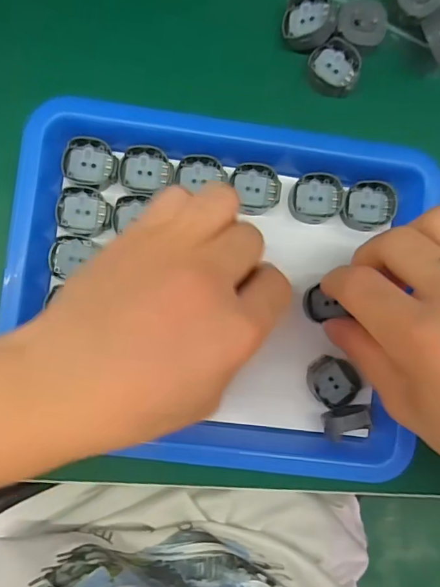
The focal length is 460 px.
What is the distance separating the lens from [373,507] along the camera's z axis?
1001 millimetres

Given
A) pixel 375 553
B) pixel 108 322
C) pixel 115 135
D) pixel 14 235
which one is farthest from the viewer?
pixel 375 553

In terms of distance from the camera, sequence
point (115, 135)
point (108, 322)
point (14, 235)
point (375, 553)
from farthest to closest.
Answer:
point (375, 553) > point (115, 135) > point (14, 235) > point (108, 322)

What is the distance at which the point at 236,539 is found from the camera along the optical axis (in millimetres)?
315

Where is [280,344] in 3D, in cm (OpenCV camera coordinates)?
(3.5, 2.9, 26.3)

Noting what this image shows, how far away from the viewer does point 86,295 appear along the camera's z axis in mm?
169

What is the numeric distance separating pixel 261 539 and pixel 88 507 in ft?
0.416

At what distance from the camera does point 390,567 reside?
1.001 metres

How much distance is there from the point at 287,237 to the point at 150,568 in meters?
0.227

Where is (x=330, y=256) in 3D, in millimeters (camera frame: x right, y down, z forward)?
(63, -21, 260)

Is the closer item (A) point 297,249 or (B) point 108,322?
(B) point 108,322

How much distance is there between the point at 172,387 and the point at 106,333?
0.031m

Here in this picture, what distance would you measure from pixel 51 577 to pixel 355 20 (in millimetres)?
360

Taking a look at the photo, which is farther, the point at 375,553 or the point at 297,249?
the point at 375,553

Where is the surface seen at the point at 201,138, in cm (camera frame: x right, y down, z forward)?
(-1.0, -8.8, 25.9)

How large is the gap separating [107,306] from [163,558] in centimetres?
21.3

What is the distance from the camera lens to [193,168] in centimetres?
24.8

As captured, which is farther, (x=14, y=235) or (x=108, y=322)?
(x=14, y=235)

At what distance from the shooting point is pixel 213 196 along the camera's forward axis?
7.46 inches

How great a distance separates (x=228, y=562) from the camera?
0.286 m

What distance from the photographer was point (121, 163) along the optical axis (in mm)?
244

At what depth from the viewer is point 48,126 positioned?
0.227 m
